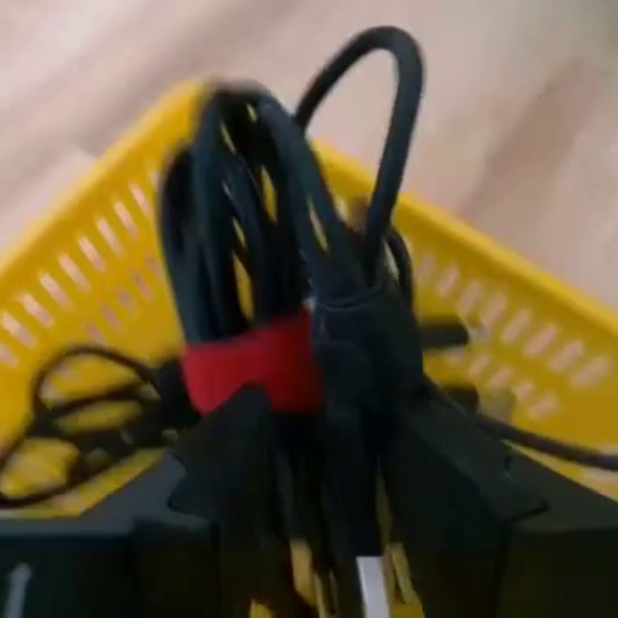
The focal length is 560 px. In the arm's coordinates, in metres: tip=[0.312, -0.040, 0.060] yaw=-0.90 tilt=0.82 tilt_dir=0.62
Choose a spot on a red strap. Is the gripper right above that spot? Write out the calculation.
Red strap: at (265, 357)
Spot straight below the gripper: (327, 411)
Error right in the image ~ -0.012 m
Error up in the image ~ 0.009 m
Image right, in the arm's axes = (cos(yaw), sin(yaw)) = (cos(-0.90), sin(-0.90)) = (0.622, -0.783)
Image up, in the arm's axes = (-sin(yaw), cos(yaw)) = (0.783, 0.622)
Move = error right * image right + error up * image up = -0.012 * (0.622, -0.783) + 0.009 * (0.783, 0.622) = (0.000, 0.015) m
Target = tip + move = (0.312, -0.040) + (0.000, 0.015) = (0.312, -0.025) m
Length of the move = sqrt(0.000**2 + 0.015**2) = 0.015 m
Lined up (within 0.02 m)? 0.015 < 0.02, so yes
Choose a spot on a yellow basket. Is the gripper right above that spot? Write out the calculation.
Yellow basket: at (611, 392)
Spot straight below the gripper: (327, 411)
Error right in the image ~ 0.073 m
Error up in the image ~ 0.012 m
Image right, in the arm's axes = (cos(yaw), sin(yaw)) = (cos(-0.90), sin(-0.90)) = (0.622, -0.783)
Image up, in the arm's axes = (-sin(yaw), cos(yaw)) = (0.783, 0.622)
Move = error right * image right + error up * image up = 0.073 * (0.622, -0.783) + 0.012 * (0.783, 0.622) = (0.055, -0.050) m
Target = tip + move = (0.312, -0.040) + (0.055, -0.050) = (0.367, -0.090) m
Length of the move = sqrt(0.055**2 + (-0.050)**2) = 0.074 m
Lined up (within 0.02 m)? 0.074 >= 0.02, so no
